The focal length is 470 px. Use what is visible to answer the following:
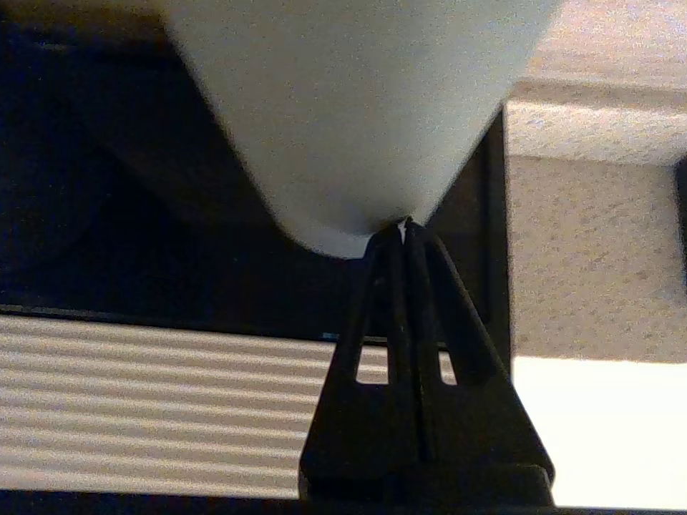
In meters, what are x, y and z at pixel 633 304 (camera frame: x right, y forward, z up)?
(0.146, 0.227, -0.024)

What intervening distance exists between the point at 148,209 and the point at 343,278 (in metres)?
0.07

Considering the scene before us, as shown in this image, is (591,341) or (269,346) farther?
(591,341)

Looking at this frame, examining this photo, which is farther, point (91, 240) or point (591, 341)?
point (591, 341)

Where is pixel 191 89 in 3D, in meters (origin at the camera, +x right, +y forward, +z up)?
(-0.059, 0.185, 0.066)

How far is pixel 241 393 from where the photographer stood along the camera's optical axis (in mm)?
144

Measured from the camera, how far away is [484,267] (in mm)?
164

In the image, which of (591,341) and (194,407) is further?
(591,341)

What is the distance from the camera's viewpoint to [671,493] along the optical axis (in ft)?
1.08

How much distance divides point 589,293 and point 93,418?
21.9 cm

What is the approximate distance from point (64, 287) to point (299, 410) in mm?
87

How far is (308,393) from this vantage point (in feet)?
0.47

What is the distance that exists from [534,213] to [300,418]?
0.551 feet

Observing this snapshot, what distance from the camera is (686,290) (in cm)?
23.0

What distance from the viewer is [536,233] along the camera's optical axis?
0.24 m

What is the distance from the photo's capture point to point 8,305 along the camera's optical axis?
153 mm

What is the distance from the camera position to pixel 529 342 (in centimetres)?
22.2

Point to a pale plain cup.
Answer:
(350,108)
